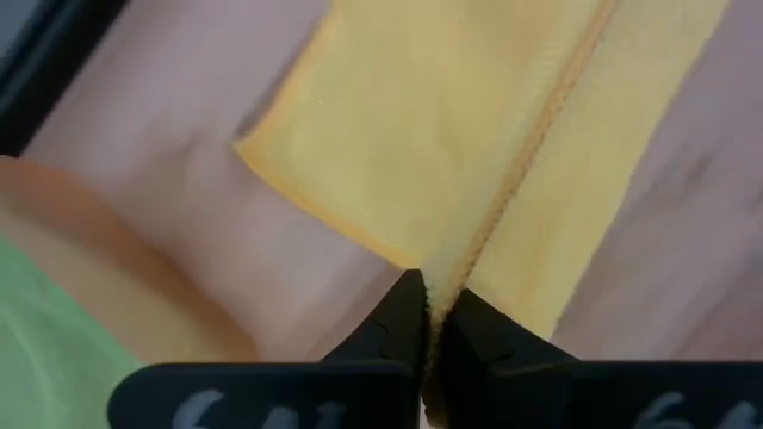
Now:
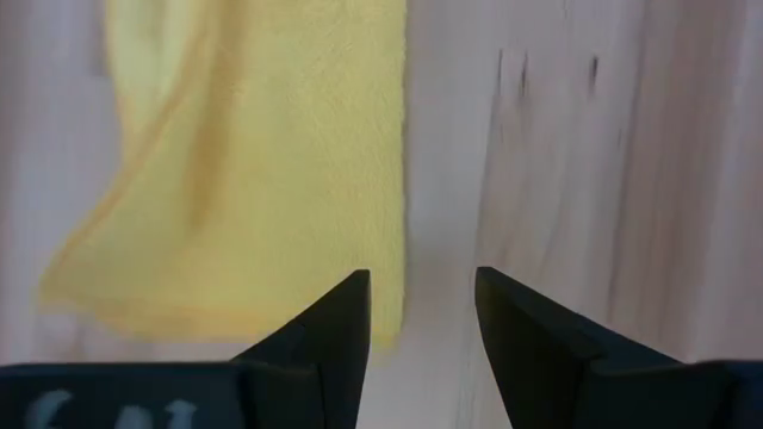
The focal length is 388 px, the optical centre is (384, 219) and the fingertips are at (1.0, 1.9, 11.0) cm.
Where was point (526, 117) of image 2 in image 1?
[686, 195]
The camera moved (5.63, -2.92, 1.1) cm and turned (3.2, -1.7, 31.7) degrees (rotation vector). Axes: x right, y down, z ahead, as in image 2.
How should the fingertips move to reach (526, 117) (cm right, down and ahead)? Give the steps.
In image 1: (686, 195)
Lens distortion: small
With the camera's turn undone = (686, 195) rotated by (-3.2, 1.7, -31.7) degrees = (647, 56)
Disparity in x = 647 - 526 = 121 px
Pixels from centre = 647 - 384 = 263 px
Depth = (focal length × move right - pixels from centre × move ahead) / disparity = (388 × 5.63 - 263 × 1.1) / 121 = (2184.44 - 289.3) / 121 = 1895.14 / 121 = 15.7 cm
Right of the camera = (x - centre x) × depth / focal length = (526 - 384) × 15.7 / 388 = 5.7 cm
Down from the camera = (y - centre y) × depth / focal length = (117 - 219) × 15.7 / 388 = -4.1 cm
From the fingertips = (right, down, depth) - fingertips = (5.7, -4.1, 15.7) - (1.0, 1.9, 11.0) = (4.7, -6.0, 4.7) cm
Would closing now pinch that exact spot? no
